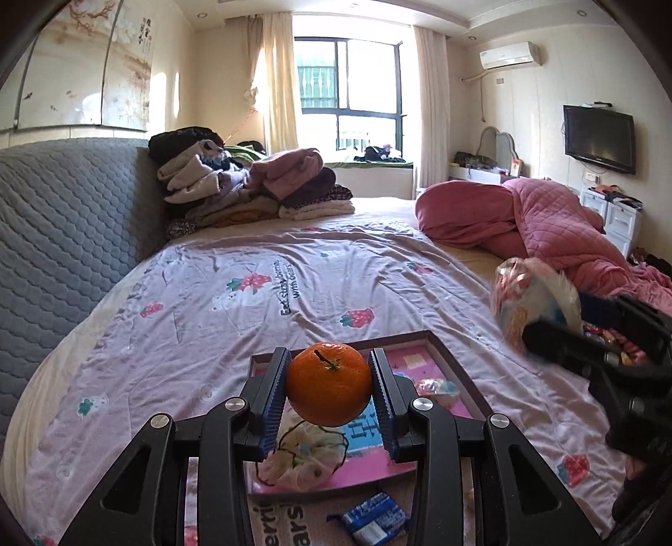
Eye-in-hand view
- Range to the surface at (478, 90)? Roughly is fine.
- 221 cm from the camera.
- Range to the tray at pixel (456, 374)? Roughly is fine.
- 35 cm from the camera.
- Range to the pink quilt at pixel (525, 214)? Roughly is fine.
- 70 cm from the camera.
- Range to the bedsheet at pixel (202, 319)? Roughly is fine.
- 50 cm from the camera.
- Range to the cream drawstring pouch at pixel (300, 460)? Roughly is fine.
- 22 cm from the camera.
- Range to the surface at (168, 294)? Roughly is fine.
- 58 cm from the camera.
